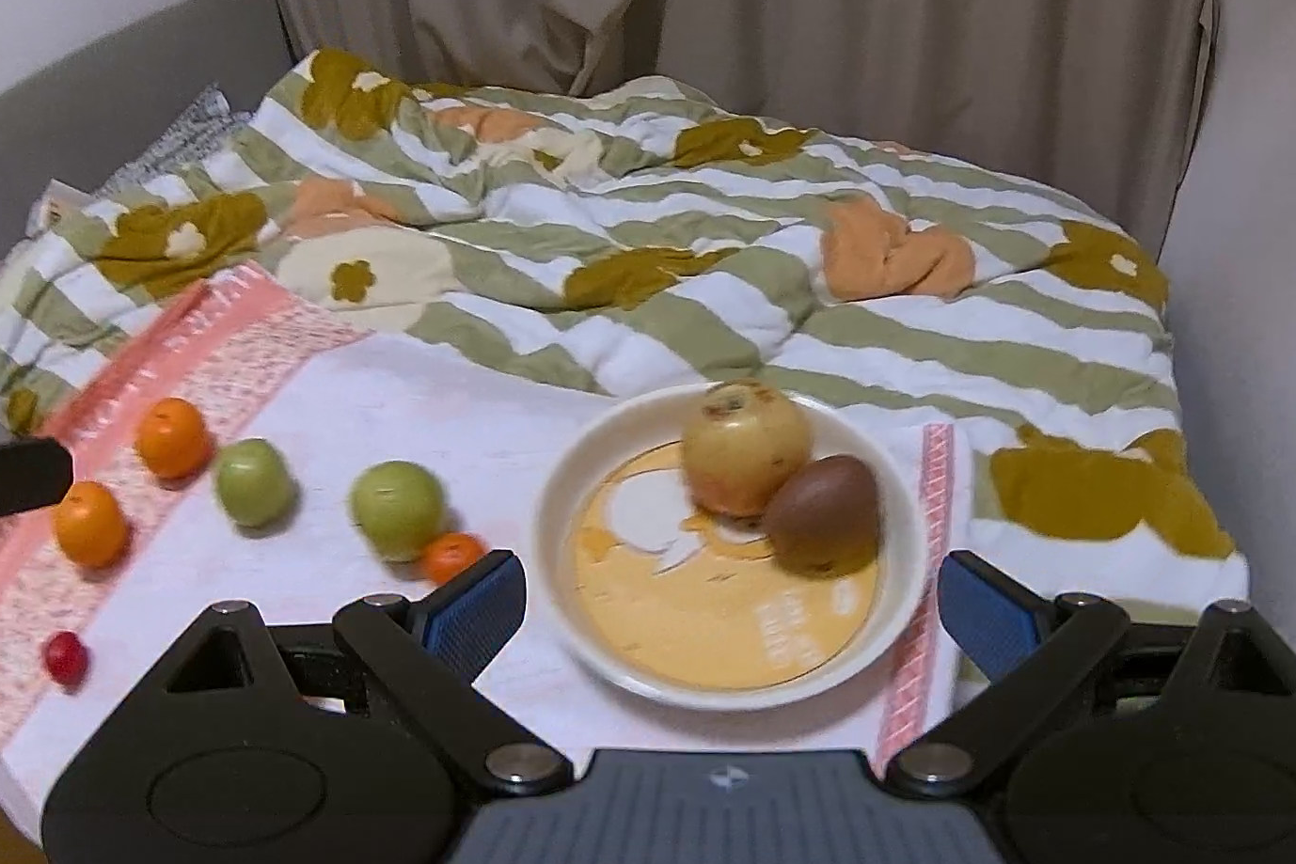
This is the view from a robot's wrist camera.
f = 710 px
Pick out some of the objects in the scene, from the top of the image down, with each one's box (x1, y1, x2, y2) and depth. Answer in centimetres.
- patterned pillow: [95, 85, 252, 196], 116.2 cm
- orange fruit: [134, 398, 213, 480], 36.3 cm
- green apple: [213, 438, 297, 529], 34.0 cm
- brown avocado: [762, 455, 881, 576], 33.5 cm
- green apple: [349, 461, 446, 563], 33.0 cm
- orange fruit: [419, 532, 487, 587], 32.6 cm

